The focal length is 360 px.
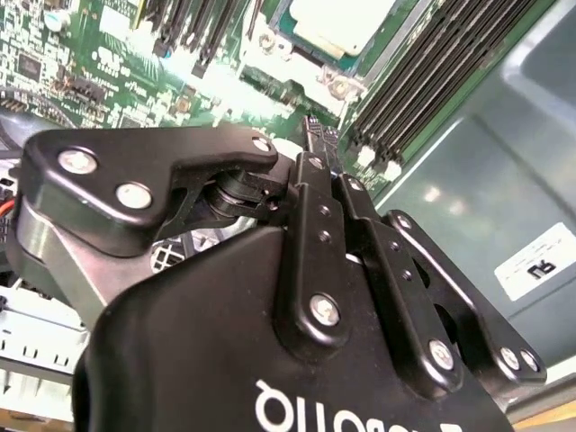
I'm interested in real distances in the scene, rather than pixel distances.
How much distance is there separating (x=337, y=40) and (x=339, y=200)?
0.322 ft

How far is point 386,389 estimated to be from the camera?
0.069 m

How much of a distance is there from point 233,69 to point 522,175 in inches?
5.97

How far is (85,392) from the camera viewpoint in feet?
0.184

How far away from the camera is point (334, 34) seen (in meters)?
0.177

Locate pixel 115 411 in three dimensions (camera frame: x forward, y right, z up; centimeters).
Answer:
(4.8, -2.3, -2.7)

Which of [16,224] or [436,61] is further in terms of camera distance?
[436,61]

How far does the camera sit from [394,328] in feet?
0.261

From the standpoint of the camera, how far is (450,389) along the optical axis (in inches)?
2.73

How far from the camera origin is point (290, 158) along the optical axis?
0.143 metres

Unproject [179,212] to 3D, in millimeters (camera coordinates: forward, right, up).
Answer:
(102, -30, 0)

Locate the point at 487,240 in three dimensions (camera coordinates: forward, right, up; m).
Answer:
(0.156, 0.089, -0.012)

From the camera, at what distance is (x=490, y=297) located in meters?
0.143

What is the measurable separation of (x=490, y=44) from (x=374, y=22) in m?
0.065

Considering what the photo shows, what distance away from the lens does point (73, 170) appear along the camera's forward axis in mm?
70

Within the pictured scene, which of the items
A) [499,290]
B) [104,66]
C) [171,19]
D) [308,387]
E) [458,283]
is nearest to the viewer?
[308,387]

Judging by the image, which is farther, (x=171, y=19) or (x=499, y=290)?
(x=171, y=19)

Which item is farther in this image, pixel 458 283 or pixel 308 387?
pixel 458 283

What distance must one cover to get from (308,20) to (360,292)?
142mm

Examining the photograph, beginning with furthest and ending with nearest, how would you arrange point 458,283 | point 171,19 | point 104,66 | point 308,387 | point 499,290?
point 104,66 → point 171,19 → point 499,290 → point 458,283 → point 308,387

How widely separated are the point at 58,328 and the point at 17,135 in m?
0.125

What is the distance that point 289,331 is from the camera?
65mm

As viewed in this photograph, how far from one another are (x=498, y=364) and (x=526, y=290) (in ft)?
0.194
